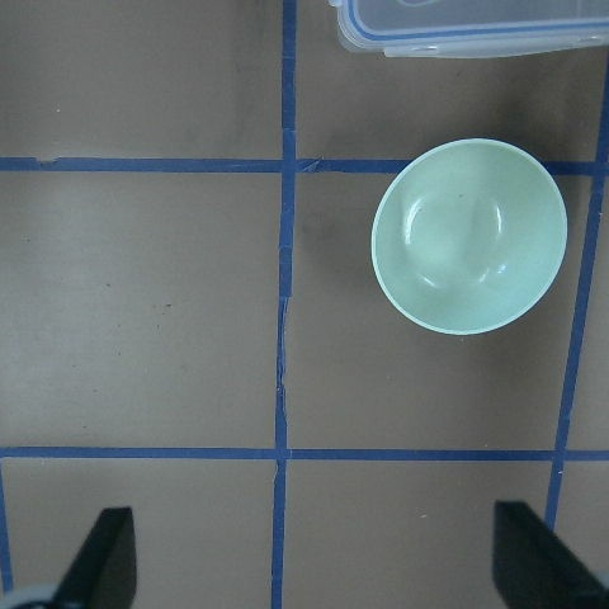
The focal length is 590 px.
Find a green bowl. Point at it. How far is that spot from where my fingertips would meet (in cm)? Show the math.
Where the fingertips would meet: at (311, 521), depth ≈ 16.0 cm
Green bowl: at (468, 235), depth ≈ 45.9 cm
Ahead = object depth - fingertip depth = 45.9 - 16.0 = 29.9 cm
Right of the fingertips ≈ 14.4 cm
Down from the fingertips ≈ -11.1 cm
Distance = √(ahead² + right² + down²) = √(29.9² + 14.4² + (-11.1)²) = 35.0 cm
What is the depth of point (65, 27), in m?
0.425
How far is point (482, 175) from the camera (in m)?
0.434
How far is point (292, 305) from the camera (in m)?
0.475
